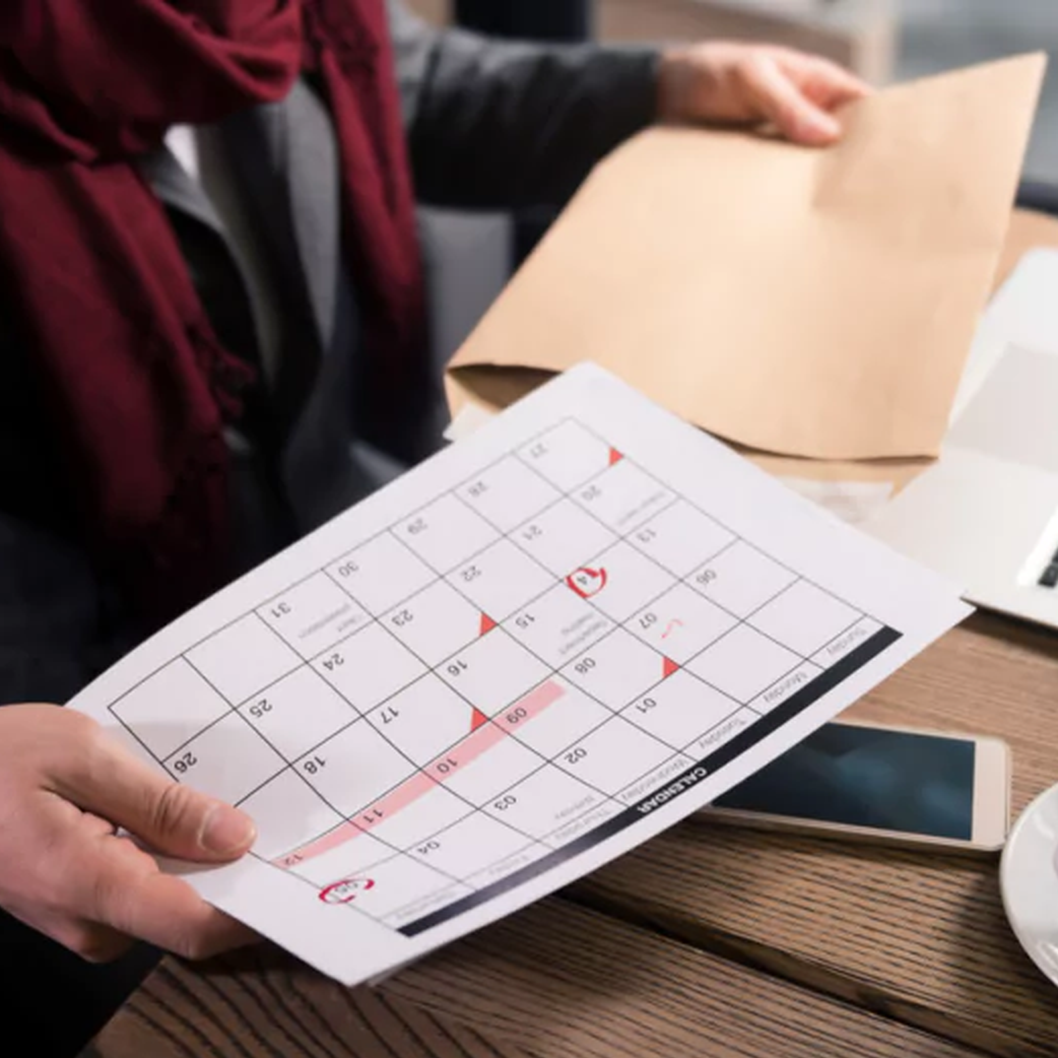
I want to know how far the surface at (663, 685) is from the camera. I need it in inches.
29.3 inches
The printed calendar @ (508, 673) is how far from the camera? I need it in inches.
29.5 inches
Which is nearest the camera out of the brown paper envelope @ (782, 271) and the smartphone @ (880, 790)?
the smartphone
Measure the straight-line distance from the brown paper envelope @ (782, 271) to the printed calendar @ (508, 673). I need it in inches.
11.3 inches
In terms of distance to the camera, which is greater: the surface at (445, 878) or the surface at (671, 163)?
the surface at (671, 163)
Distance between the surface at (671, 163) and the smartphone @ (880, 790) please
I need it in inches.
16.1 inches
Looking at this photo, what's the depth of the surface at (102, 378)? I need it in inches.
37.9 inches
